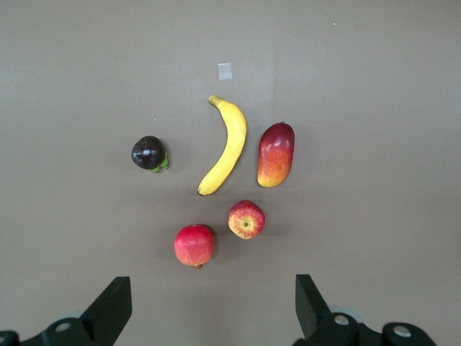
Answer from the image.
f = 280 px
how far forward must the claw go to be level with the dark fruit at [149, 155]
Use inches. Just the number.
13.7

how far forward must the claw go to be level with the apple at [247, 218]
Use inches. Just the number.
13.5

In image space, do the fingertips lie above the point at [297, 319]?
yes

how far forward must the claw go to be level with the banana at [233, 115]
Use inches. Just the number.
14.2

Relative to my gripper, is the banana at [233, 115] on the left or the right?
right

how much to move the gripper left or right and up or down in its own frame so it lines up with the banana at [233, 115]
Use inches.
0.4 to the right, 5.6 up

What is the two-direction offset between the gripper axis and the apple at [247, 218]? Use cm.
3.6 to the right, 4.4 down

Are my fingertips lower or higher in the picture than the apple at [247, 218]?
lower

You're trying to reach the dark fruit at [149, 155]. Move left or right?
left

